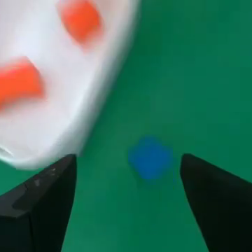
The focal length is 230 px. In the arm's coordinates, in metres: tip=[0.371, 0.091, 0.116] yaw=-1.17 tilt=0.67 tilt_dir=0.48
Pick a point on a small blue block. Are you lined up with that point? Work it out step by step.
Small blue block: pixel (150, 157)
Going straight down, the gripper lands at: (127, 185)
Offset right in the picture ≈ 0.023 m
Offset up in the picture ≈ 0.027 m
Picture right, in the arm's axes = (cos(yaw), sin(yaw)) = (cos(-1.17), sin(-1.17)) = (0.390, -0.921)
Picture up, in the arm's axes = (-sin(yaw), cos(yaw)) = (0.921, 0.390)
Move = offset right · picture right + offset up · picture up = 0.023 · (0.390, -0.921) + 0.027 · (0.921, 0.390) = (0.034, -0.011) m
Target = tip + move = (0.371, 0.091) + (0.034, -0.011) = (0.405, 0.080) m
Distance to move = √(0.034² + (-0.011)²) = 0.036 m
Lined up (within 0.02 m)? 0.036 ≥ 0.02, so no
